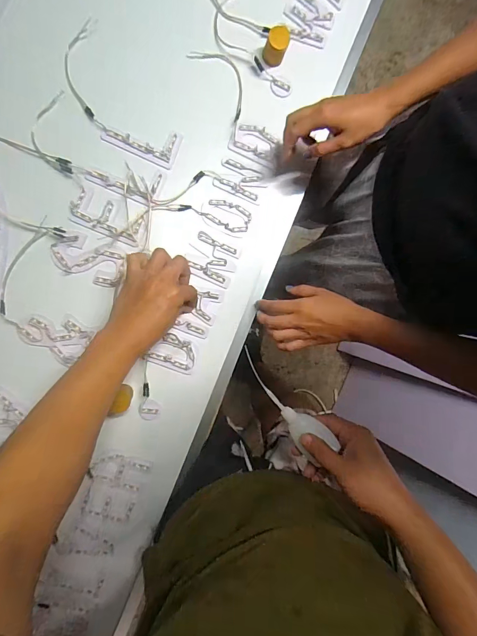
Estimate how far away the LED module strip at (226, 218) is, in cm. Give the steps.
Edges: (201, 205), (250, 225)
True span ≈ 8.3 cm
Apparent span = √((250 - 201)² + (225 - 205)²) = 53 px
Focal length ≈ 360 px
Depth = focal length × true span / apparent span = 360 × 8.3 / 53 = 56.4 cm
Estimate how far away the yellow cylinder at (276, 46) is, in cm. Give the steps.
Edges: (283, 25), (268, 67)
True span ≈ 6.9 cm
Apparent span = √((283 - 268)² + (67 - 25)²) = 45 px
Depth = focal length × true span / apparent span = 360 × 6.9 / 45 = 55.2 cm
